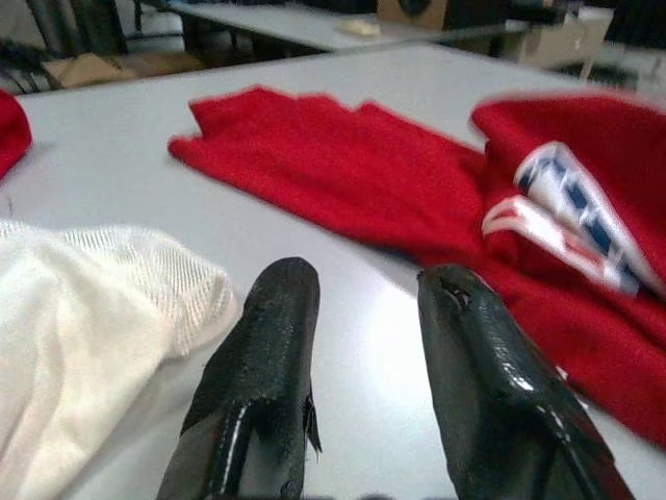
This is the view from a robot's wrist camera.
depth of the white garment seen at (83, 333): 17.0 cm
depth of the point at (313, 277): 8.9 cm
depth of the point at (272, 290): 7.9 cm
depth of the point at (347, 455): 15.7 cm
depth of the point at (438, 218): 26.6 cm
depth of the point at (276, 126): 39.3 cm
